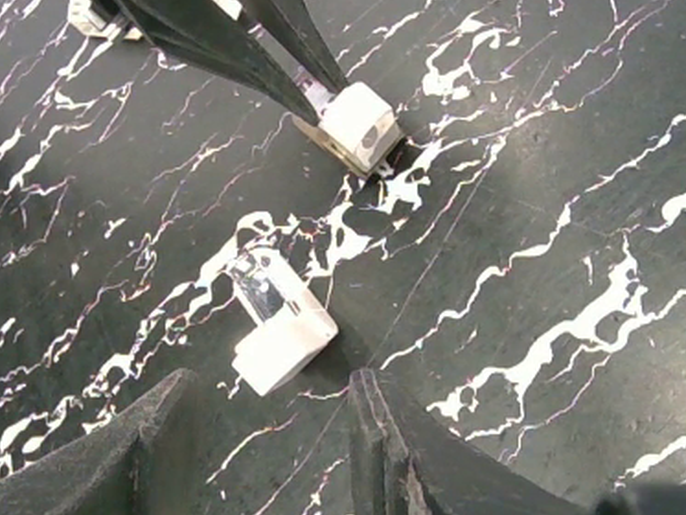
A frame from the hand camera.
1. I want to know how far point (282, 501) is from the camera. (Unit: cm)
29.7 centimeters
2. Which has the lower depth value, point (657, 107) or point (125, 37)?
Point (657, 107)
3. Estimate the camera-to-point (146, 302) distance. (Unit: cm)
37.1 centimeters
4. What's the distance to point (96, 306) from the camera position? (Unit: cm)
38.8 centimeters
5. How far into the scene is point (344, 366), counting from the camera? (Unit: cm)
30.5 centimeters
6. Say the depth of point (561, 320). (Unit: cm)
26.9 centimeters
